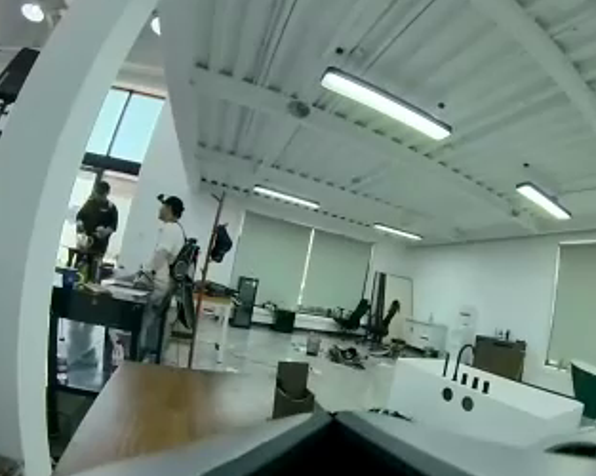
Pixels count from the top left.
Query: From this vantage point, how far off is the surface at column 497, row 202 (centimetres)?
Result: 350.1
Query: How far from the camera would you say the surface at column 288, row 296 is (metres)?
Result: 5.641
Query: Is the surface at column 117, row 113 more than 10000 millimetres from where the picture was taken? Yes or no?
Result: No
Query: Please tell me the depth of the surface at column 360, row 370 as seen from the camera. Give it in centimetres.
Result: 373.2
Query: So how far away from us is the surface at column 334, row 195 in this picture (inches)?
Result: 194.6
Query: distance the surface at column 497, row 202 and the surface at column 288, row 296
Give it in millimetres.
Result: 4036
